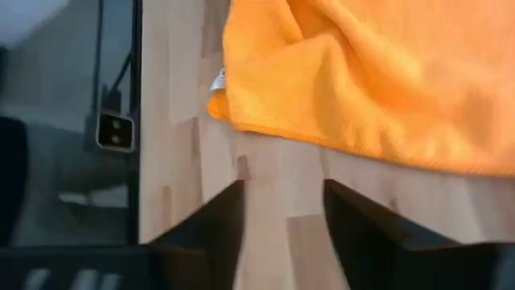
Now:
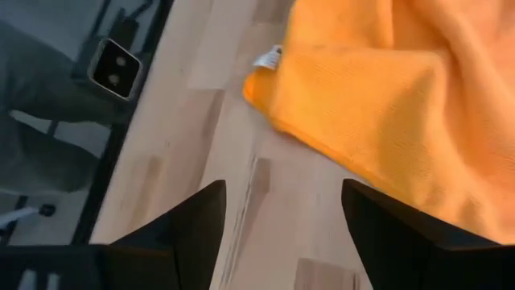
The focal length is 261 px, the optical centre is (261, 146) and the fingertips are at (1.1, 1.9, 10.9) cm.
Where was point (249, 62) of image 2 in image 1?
[208, 89]
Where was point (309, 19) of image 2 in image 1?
[237, 40]
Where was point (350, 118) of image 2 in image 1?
[289, 102]
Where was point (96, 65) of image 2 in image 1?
[99, 133]
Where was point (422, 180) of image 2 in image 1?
[349, 127]
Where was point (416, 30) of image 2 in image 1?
[313, 21]
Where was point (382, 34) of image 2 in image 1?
[290, 32]
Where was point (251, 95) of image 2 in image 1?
[216, 113]
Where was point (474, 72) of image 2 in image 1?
[355, 38]
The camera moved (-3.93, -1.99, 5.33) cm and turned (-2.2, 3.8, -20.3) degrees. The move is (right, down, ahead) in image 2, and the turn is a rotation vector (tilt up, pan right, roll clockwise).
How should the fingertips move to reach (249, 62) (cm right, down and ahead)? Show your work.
Same point in image 1: (208, 89)
Lens distortion: small
Without the rotation = (208, 89) rotated by (2.2, -3.8, 20.3) degrees = (215, 59)
Disparity in x = 215 - 249 = -34 px
Pixels from centre = 215 - 261 = -46 px
Depth = (focal length * move right - pixels from centre * move ahead) / disparity = (261 * (-3.93) - (-46) * 5.33) / (-34) = (-1025.73 - (-245.18)) / (-34) = -780.55 / (-34) = 23.0 cm
Right of the camera = (x - centre x) * depth / focal length = (249 - 261) * 23.0 / 261 = -1.1 cm
Down from the camera = (y - centre y) * depth / focal length = (62 - 146) * 23.0 / 261 = -7.4 cm
From the fingertips = (right, down, depth) - fingertips = (-1.1, -7.4, 23.0) - (1.1, 1.9, 10.9) = (-2.2, -9.3, 12.1) cm
Is that point where the fingertips would close? no
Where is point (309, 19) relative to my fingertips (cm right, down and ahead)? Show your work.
Same point in image 1: (237, 40)
Lens distortion: small
Without the rotation = (237, 40) rotated by (2.2, -3.8, 20.3) degrees = (260, 23)
Disparity in x = 260 - 309 = -49 px
Pixels from centre = 260 - 261 = -1 px
Depth = (focal length * move right - pixels from centre * move ahead) / disparity = (261 * (-3.93) - (-1) * 5.33) / (-49) = (-1025.73 - (-5.33)) / (-49) = -1020.4 / (-49) = 20.8 cm
Right of the camera = (x - centre x) * depth / focal length = (309 - 261) * 20.8 / 261 = 3.8 cm
Down from the camera = (y - centre y) * depth / focal length = (19 - 146) * 20.8 / 261 = -10.1 cm
From the fingertips = (right, down, depth) - fingertips = (3.8, -10.1, 20.8) - (1.1, 1.9, 10.9) = (2.7, -12.0, 9.9) cm
Is that point where the fingertips would close? no
